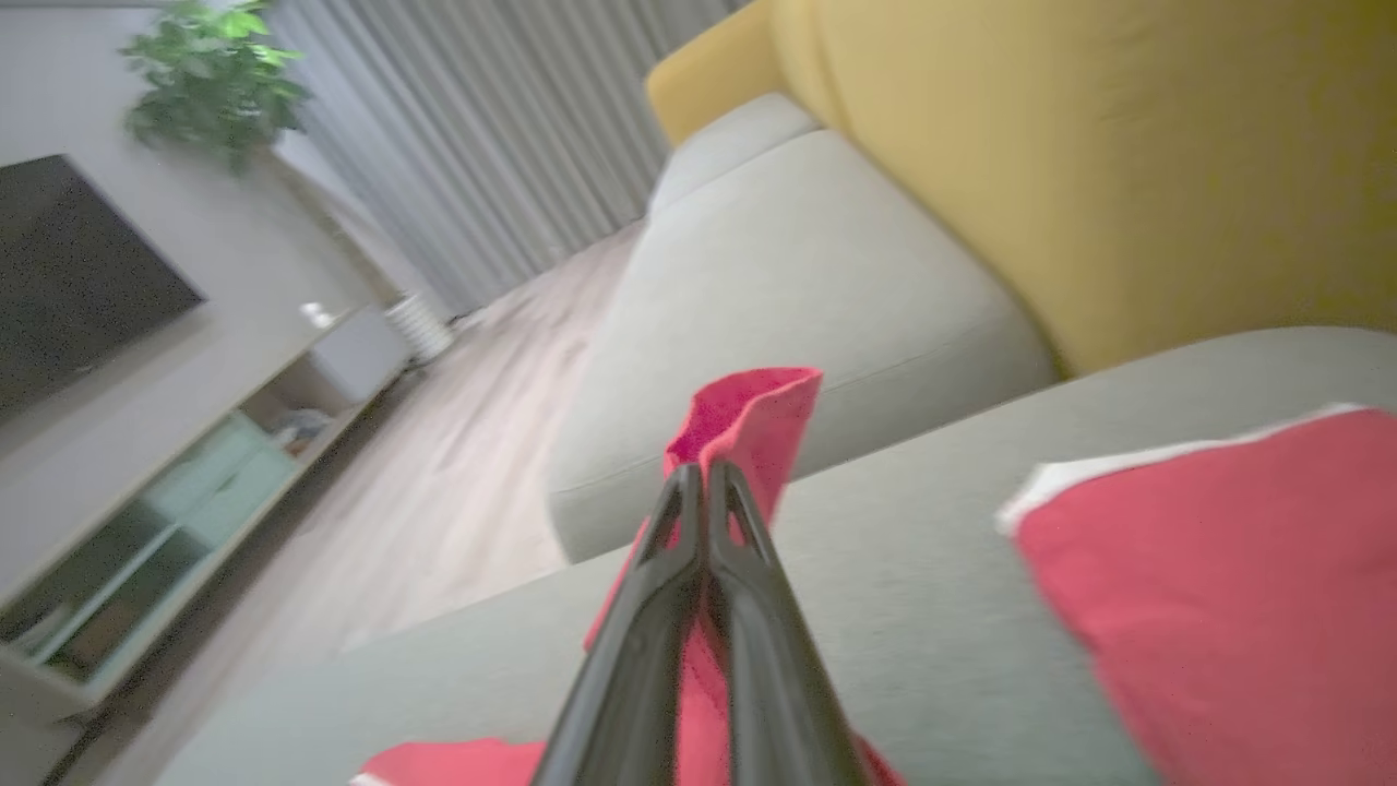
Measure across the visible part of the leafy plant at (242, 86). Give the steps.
Real size ≈ 64.4 cm
Edges: (150, 86), (300, 86)
Size in the image = 300 - 150 = 150 px
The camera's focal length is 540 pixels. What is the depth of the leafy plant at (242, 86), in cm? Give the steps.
Depth = focal length × real size / size in the image = 540 × 64.4 / 150 = 231.8 cm
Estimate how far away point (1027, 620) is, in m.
0.228
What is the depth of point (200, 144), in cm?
252.7
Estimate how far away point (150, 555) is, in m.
1.623
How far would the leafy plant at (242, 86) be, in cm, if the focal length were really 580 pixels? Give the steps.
Depth = focal length × real size / size in the image = 580 × 64.4 / 150 = 249.0 cm
